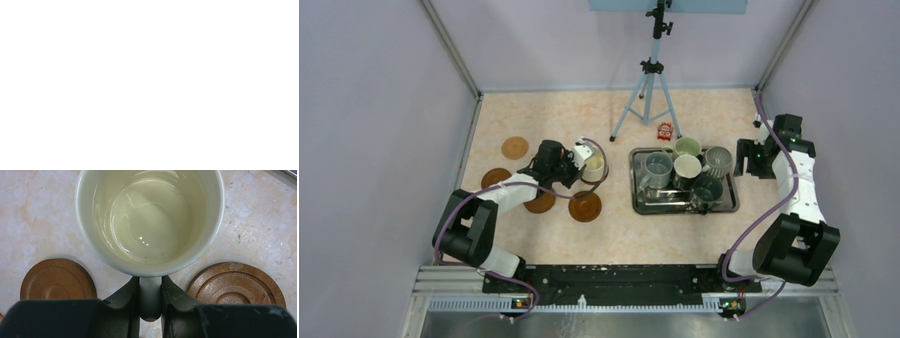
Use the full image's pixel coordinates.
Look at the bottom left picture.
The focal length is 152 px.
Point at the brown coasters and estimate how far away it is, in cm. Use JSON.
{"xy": [57, 279], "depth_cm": 20.3}
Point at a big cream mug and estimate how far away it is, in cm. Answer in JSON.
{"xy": [150, 219], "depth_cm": 12.2}
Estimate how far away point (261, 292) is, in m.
0.17
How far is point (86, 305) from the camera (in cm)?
3.3
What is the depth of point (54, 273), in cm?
20.3
